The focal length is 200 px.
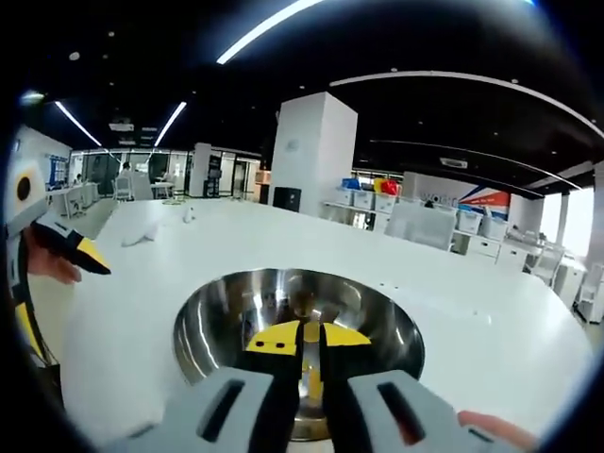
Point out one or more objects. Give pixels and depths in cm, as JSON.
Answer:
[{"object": "bowl", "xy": [208, 326], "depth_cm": 14.0}]

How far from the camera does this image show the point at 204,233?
0.63 metres

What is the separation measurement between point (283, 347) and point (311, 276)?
5.83 inches

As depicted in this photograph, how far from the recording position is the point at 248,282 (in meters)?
0.20

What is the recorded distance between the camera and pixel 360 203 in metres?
2.54

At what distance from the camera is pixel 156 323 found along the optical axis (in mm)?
189

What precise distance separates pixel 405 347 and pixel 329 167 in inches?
121.31

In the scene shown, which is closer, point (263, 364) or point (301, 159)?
point (263, 364)

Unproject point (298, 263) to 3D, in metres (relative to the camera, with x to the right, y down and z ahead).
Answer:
(-0.029, 0.088, 0.488)

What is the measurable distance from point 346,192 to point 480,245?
6.104 ft

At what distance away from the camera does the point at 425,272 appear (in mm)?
507

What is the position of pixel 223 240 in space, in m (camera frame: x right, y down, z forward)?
(-0.274, 0.037, 0.584)

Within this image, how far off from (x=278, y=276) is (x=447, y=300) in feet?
1.23

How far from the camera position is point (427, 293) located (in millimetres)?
381

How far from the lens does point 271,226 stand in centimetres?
84.8

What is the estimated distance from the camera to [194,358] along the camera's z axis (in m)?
0.10

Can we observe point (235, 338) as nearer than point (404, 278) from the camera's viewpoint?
Yes

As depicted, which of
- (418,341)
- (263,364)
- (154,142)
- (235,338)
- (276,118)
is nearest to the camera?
(263,364)
